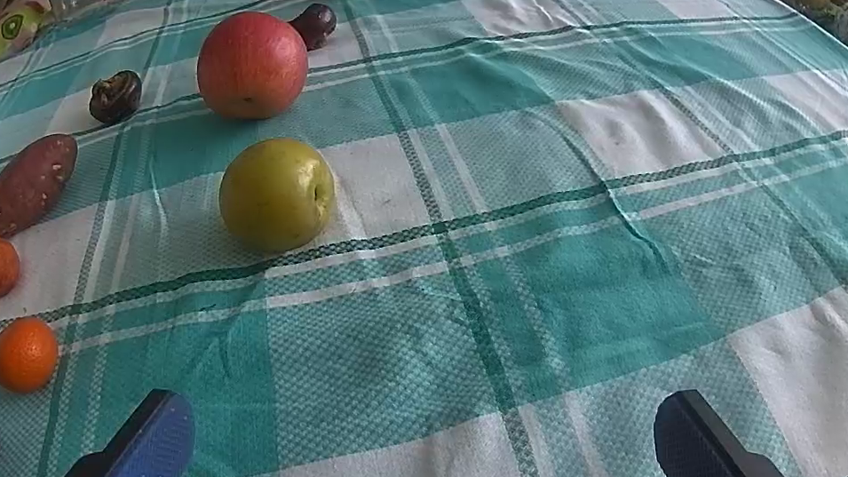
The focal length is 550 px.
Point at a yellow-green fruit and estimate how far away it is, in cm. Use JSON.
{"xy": [277, 188], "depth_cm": 21.2}
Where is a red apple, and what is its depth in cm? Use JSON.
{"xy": [252, 64], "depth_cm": 27.8}
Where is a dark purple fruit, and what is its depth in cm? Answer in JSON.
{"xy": [114, 96], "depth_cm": 32.7}
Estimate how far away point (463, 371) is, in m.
0.188
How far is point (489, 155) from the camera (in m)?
0.277
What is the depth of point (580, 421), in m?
0.171
